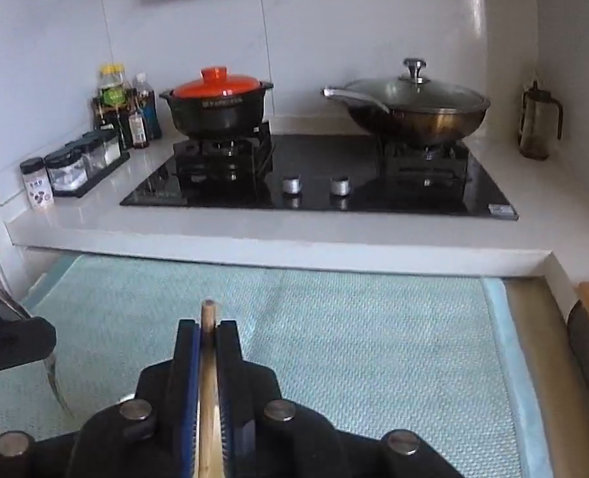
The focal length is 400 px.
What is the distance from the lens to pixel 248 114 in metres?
0.794

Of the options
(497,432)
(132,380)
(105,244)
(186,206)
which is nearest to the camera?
(497,432)

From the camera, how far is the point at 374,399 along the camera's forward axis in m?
0.421

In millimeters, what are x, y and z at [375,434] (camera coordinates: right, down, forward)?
(95, 204, 382)

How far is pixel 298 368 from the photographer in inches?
18.25

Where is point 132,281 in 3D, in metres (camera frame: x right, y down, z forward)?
(-0.260, 0.071, 0.604)

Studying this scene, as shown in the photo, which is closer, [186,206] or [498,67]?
[186,206]

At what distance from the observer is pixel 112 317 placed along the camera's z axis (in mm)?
531

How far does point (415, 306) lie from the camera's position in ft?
1.779

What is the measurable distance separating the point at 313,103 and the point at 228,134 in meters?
0.354

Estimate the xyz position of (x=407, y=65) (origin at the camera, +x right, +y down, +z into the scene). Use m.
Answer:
(0.244, -0.342, 0.732)

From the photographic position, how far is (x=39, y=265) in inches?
28.70

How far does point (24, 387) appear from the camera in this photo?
1.324 ft

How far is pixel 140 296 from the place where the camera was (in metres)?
0.570

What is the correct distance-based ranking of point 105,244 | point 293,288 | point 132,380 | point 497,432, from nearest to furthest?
point 497,432
point 132,380
point 293,288
point 105,244

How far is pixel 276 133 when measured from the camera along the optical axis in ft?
3.505

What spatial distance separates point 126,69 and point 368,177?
2.599ft

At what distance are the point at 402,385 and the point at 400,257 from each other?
0.206 metres

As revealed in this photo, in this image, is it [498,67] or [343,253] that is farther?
[498,67]

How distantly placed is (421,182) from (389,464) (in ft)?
2.432

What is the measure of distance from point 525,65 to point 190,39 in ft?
3.130

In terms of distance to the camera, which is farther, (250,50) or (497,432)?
(250,50)

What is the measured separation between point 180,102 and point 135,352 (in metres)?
0.517
